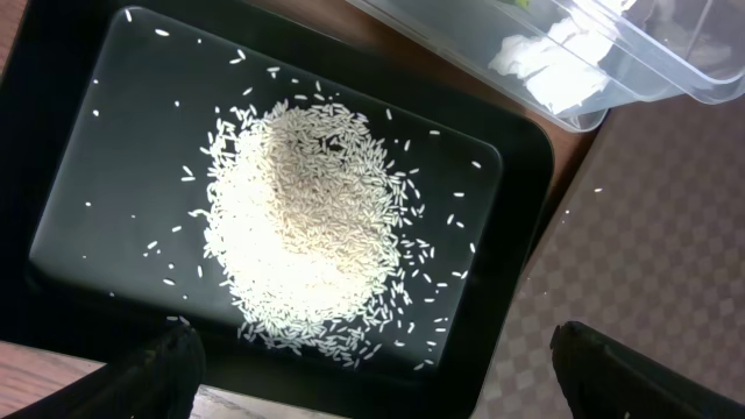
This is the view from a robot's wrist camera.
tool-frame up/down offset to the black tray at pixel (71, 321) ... 6.9 cm down
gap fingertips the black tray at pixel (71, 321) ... 19.4 cm
